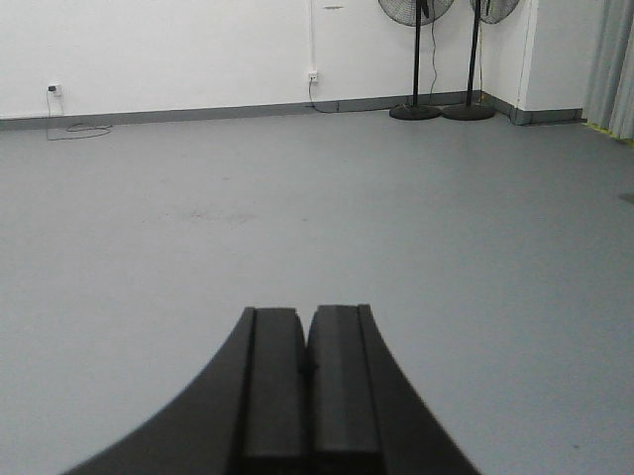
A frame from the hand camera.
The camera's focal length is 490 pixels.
- pixel [342, 163] z-depth (m): 2.91
- closer: pixel [292, 180] or pixel [561, 214]: pixel [561, 214]
- distance camera to pixel [256, 427] (m): 0.10
- Distance (pixel [561, 214], pixel [292, 180]) (m): 1.32
- pixel [287, 325] depth estimate (m): 0.13
- 3D distance between pixel [256, 427] and pixel [89, 119] (m): 4.39
